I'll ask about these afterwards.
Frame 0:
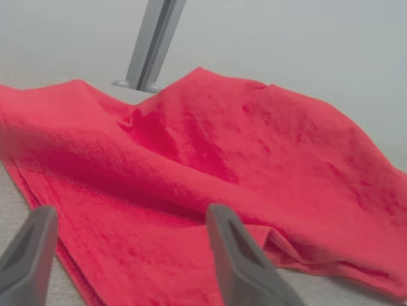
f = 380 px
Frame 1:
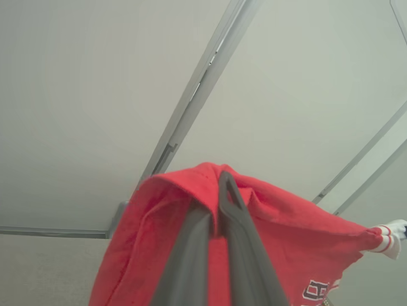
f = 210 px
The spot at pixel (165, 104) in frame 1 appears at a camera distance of 22.7 inches.
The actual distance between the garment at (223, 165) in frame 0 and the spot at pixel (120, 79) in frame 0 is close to 19.3 inches.
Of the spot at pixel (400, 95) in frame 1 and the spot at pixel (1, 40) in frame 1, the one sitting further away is the spot at pixel (400, 95) in frame 1.
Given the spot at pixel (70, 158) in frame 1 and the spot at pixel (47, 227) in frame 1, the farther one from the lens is the spot at pixel (47, 227) in frame 1.
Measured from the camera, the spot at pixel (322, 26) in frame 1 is 22.9 inches away.
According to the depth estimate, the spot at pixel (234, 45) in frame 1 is 21.4 inches from the camera.
